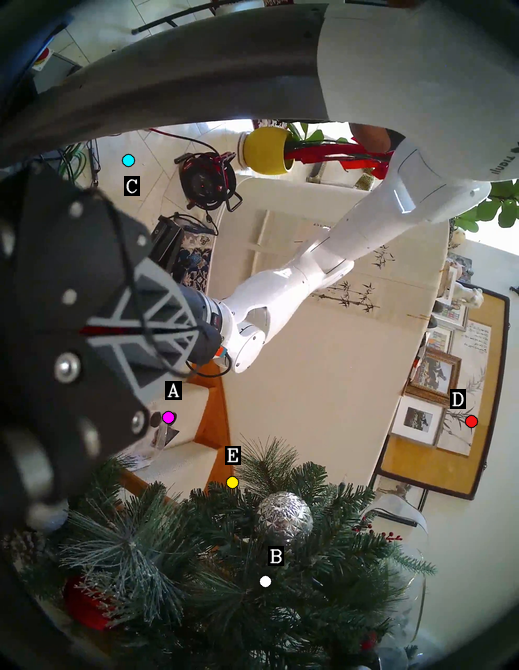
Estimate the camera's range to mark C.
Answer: 3.5 feet
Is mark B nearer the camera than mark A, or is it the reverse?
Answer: mark B
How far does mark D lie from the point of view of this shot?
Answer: 4.7 feet
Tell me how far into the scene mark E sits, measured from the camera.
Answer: 5.4 feet
